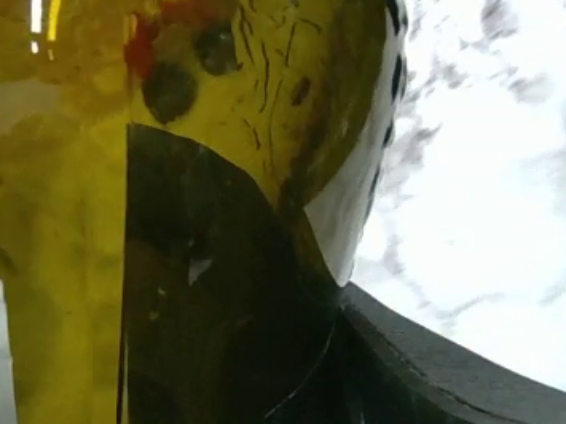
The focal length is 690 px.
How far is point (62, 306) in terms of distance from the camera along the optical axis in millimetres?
68

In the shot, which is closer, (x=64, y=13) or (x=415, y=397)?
(x=64, y=13)

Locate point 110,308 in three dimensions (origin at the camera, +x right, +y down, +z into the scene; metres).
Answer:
(-0.018, 0.010, 0.069)

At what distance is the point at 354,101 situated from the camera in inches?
3.22

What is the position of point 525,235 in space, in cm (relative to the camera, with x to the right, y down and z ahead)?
(9.7, 0.9, 31.3)

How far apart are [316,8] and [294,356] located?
0.142ft

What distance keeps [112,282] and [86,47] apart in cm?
2.4

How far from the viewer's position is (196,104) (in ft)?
0.222

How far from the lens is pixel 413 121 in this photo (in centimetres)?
35.9

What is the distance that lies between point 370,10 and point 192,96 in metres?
0.026

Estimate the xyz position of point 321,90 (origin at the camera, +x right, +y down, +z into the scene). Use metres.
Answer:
(0.004, -0.013, 0.077)

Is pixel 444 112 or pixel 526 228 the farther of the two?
pixel 444 112

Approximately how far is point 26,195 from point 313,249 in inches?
1.40

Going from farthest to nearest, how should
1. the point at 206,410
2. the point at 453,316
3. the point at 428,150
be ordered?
the point at 428,150
the point at 453,316
the point at 206,410

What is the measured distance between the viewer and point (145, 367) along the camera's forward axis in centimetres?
7.4

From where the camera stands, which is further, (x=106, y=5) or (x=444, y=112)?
(x=444, y=112)

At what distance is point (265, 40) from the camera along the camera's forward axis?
7.1 centimetres

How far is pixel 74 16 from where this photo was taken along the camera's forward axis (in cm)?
6.1

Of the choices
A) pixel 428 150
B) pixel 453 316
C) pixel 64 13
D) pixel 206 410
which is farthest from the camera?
pixel 428 150

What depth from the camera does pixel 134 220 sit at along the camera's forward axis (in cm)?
6.7

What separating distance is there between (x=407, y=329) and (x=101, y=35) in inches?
2.66

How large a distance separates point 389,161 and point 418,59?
6.1 centimetres

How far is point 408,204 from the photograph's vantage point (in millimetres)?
339
